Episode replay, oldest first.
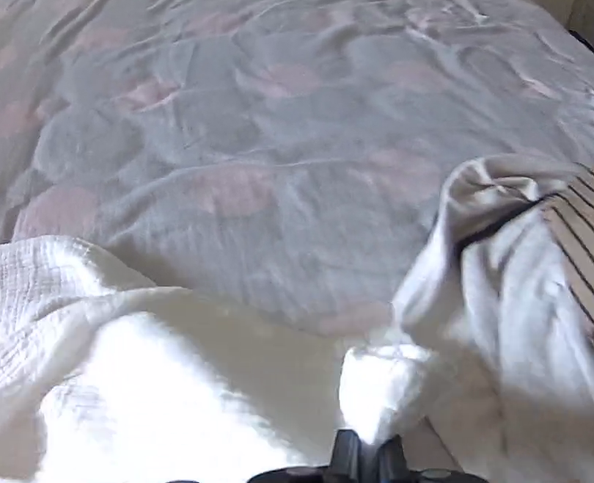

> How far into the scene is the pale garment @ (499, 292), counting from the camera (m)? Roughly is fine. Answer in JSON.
{"estimate_m": 0.36}
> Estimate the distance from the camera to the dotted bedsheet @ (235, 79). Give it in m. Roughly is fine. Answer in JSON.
{"estimate_m": 0.58}
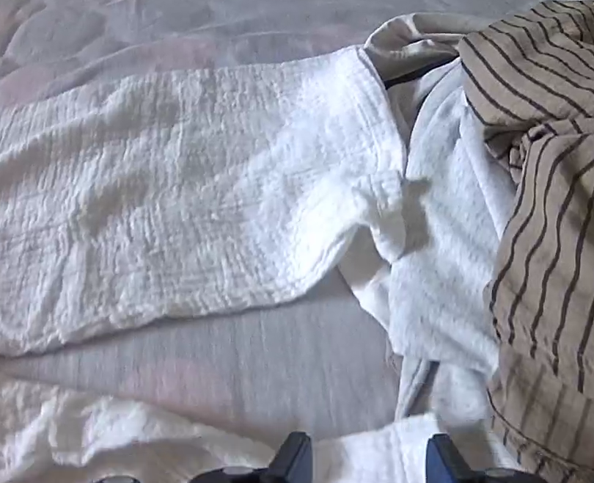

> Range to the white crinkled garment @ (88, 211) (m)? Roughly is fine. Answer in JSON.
{"estimate_m": 0.35}
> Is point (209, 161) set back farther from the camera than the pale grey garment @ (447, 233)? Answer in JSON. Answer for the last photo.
{"estimate": true}
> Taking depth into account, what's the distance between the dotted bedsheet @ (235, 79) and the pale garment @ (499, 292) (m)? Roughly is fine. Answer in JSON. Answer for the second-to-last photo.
{"estimate_m": 0.37}
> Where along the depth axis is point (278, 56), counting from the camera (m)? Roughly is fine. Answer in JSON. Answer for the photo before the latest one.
{"estimate_m": 0.62}
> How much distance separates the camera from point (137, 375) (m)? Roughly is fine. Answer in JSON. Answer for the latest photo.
{"estimate_m": 0.28}
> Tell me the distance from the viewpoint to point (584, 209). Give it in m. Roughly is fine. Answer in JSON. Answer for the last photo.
{"estimate_m": 0.21}
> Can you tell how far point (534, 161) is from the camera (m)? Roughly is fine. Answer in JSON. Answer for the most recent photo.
{"estimate_m": 0.23}
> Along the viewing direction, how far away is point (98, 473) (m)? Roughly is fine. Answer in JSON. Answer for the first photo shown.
{"estimate_m": 0.28}
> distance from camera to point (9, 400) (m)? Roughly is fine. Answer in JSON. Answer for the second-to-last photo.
{"estimate_m": 0.31}
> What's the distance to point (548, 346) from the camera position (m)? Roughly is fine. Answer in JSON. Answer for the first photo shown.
{"estimate_m": 0.30}
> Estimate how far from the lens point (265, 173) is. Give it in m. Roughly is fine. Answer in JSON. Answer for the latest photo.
{"estimate_m": 0.37}
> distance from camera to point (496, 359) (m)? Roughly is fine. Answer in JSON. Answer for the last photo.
{"estimate_m": 0.23}
